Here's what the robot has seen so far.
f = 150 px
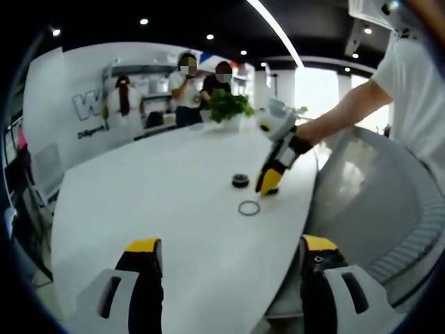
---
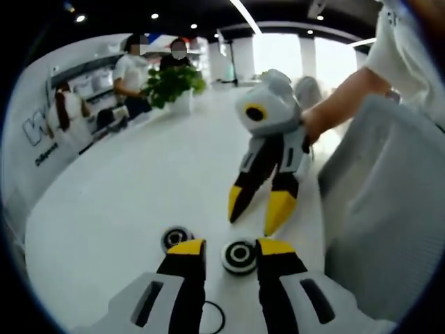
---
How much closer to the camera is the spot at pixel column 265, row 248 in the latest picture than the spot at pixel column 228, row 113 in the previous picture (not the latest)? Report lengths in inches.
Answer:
34 inches
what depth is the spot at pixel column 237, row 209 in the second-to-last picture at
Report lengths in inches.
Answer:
approx. 11 inches
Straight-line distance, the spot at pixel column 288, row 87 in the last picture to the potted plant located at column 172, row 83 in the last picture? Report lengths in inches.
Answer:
approx. 26 inches
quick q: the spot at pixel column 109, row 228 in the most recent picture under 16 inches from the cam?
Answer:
yes
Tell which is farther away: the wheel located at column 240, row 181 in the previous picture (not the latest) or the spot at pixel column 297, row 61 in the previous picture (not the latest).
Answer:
the spot at pixel column 297, row 61 in the previous picture (not the latest)
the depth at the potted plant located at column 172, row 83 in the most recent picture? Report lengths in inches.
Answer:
approx. 24 inches
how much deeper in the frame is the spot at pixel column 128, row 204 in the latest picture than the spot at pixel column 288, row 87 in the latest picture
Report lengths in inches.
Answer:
approx. 3 inches
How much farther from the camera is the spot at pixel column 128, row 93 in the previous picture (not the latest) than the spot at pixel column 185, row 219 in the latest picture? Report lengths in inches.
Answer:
37 inches
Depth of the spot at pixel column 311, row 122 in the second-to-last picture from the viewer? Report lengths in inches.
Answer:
approx. 11 inches
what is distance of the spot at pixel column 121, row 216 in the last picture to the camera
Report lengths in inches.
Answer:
approx. 8 inches
